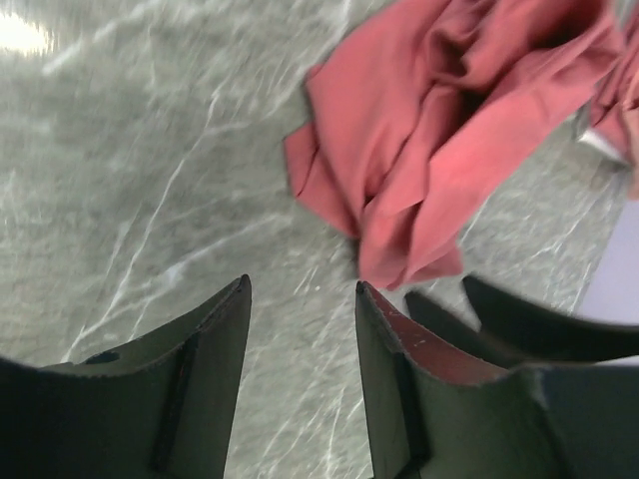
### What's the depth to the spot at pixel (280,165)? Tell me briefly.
Roughly 273 mm.

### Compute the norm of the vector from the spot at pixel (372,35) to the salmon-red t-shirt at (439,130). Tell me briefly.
Best guess: 78 mm.

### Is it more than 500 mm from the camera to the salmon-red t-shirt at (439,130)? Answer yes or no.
No.

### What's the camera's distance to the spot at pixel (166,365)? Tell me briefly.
70 mm or so.

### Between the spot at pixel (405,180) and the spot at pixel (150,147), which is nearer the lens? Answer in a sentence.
The closer one is the spot at pixel (150,147).

